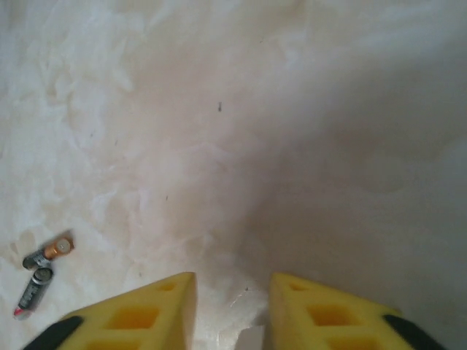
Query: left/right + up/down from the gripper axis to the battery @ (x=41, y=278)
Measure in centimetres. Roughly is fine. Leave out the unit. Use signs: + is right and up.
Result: -11, -5
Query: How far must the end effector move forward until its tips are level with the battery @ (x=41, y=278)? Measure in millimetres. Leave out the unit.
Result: 58
